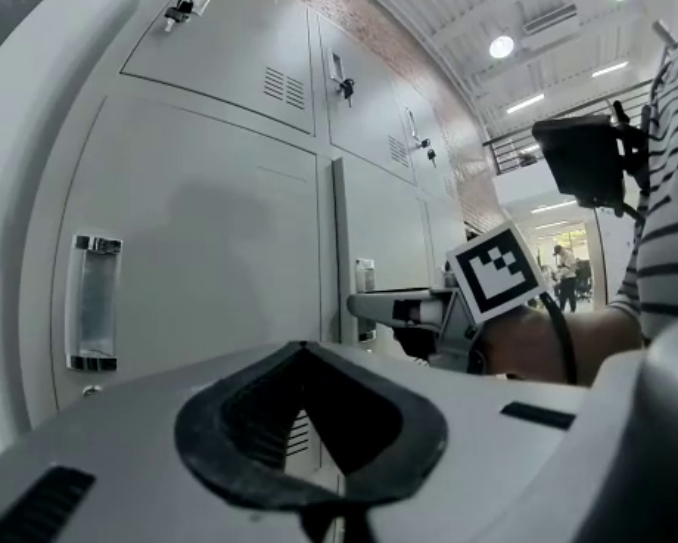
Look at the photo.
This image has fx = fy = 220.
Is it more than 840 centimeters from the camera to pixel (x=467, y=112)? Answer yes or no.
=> no
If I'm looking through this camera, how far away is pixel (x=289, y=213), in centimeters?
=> about 24.1 centimeters
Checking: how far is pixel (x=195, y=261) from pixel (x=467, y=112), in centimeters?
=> about 624.6 centimeters
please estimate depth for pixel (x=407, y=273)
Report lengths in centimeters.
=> about 40.1 centimeters
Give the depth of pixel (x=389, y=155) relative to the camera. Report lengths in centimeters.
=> about 41.7 centimeters
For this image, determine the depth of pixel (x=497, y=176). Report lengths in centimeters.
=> about 421.3 centimeters
